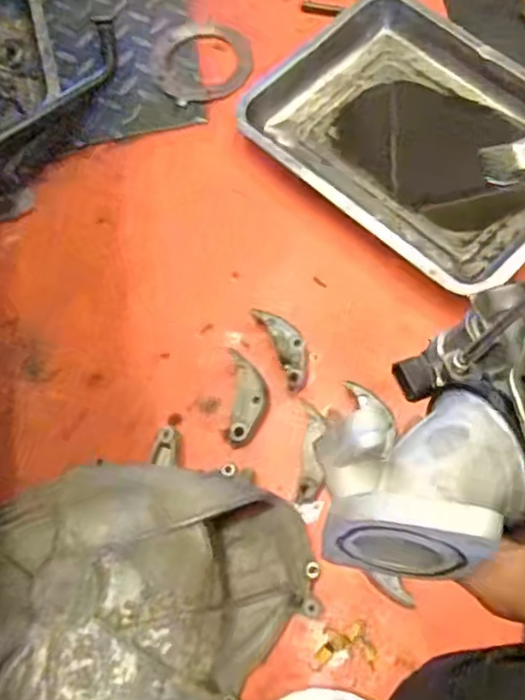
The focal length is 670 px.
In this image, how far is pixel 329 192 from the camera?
653mm

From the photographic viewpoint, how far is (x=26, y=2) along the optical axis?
0.83m

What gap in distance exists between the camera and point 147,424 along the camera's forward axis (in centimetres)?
65.1

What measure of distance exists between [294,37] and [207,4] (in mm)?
124

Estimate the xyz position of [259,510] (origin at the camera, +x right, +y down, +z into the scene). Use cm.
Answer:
(0.1, 13.5, 57.2)

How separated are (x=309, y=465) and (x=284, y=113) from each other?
15.70 inches

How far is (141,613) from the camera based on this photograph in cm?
50.3

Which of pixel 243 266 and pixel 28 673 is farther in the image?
pixel 243 266

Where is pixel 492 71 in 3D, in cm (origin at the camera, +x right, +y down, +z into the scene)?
(25.0, -30.4, 68.9)

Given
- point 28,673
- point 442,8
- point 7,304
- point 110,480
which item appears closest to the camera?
point 28,673

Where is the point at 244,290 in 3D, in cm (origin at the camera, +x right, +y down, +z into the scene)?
(-1.5, -6.1, 68.6)

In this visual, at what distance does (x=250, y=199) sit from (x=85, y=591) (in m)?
0.42

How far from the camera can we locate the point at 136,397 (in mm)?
664

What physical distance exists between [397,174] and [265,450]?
1.058 feet

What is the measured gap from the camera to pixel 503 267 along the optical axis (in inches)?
23.90

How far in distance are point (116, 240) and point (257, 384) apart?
24.3 cm

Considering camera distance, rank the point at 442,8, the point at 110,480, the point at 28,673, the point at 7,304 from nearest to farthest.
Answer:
the point at 28,673 → the point at 110,480 → the point at 7,304 → the point at 442,8

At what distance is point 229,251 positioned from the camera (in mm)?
709

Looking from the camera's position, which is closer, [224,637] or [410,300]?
[224,637]

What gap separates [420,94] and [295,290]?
27.5 centimetres

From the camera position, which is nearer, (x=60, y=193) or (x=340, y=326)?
(x=340, y=326)

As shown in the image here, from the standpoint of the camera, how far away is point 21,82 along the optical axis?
82.9 centimetres

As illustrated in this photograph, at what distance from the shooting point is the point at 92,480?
58.1cm
